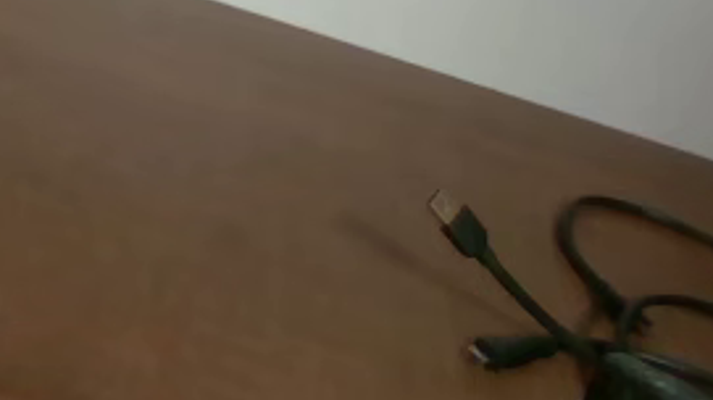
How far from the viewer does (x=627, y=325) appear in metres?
0.470

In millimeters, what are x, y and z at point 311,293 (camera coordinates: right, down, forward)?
(-22, 42, 398)

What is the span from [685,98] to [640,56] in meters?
0.048

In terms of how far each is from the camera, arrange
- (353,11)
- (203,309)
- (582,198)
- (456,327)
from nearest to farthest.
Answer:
1. (203,309)
2. (456,327)
3. (582,198)
4. (353,11)

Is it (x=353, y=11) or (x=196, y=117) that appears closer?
(x=196, y=117)

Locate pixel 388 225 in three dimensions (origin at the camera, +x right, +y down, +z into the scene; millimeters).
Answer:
(14, 12, 469)

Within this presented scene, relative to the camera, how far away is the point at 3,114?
1.365 feet

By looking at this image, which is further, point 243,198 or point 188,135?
point 188,135

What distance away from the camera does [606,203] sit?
0.579 m

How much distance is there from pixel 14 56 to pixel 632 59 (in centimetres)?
43.7

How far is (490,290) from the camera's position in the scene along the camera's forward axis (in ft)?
1.494

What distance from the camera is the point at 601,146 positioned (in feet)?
2.135

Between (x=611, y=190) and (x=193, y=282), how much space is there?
1.071ft

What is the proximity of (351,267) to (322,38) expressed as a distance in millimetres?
262

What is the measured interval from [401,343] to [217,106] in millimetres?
187

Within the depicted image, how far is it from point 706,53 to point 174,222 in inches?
16.97

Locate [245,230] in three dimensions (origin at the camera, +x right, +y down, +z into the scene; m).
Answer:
(-0.054, 0.015, 0.417)

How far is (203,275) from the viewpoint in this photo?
379 millimetres

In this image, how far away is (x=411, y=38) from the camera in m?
0.646

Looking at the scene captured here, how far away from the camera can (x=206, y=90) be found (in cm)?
51.4

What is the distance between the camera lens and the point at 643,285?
1.690ft

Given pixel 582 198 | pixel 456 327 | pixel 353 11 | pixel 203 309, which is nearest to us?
pixel 203 309
